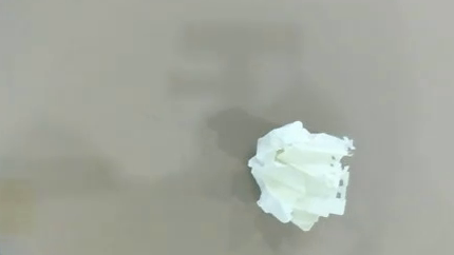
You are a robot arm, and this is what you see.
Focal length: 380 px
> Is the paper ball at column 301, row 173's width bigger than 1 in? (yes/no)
Yes.
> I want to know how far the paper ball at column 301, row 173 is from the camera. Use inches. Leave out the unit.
9.4
